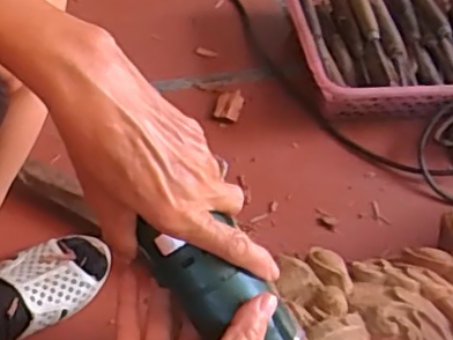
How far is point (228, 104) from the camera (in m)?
0.859
